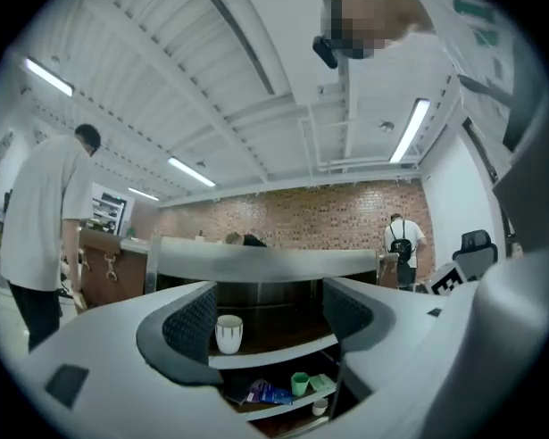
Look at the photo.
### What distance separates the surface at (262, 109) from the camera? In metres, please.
Its depth is about 1.568 metres.

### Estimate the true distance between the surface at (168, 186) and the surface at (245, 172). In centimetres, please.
The distance is about 279.7 centimetres.

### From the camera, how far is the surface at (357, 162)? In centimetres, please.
217.8 centimetres, roughly.

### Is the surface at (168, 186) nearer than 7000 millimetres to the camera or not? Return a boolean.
True

